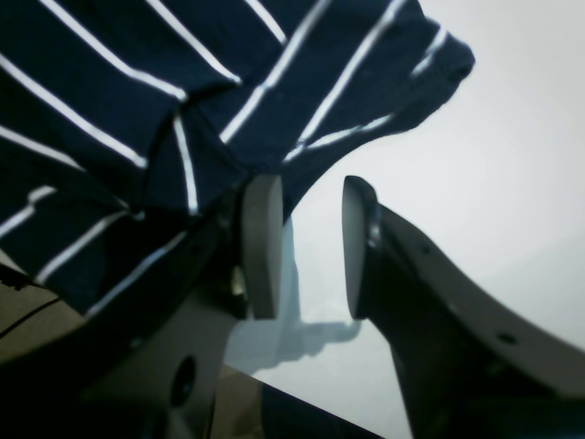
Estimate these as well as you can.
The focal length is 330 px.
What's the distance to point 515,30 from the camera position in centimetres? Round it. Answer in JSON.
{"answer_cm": 16}

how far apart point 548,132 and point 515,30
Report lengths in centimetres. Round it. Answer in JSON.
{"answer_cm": 6}

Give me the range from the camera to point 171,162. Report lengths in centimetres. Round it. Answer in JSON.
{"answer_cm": 16}

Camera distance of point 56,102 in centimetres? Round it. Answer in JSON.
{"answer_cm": 15}

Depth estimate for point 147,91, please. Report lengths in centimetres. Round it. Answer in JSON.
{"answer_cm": 15}

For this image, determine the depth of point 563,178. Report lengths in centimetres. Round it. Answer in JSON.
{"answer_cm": 19}

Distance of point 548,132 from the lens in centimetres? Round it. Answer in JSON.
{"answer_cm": 18}

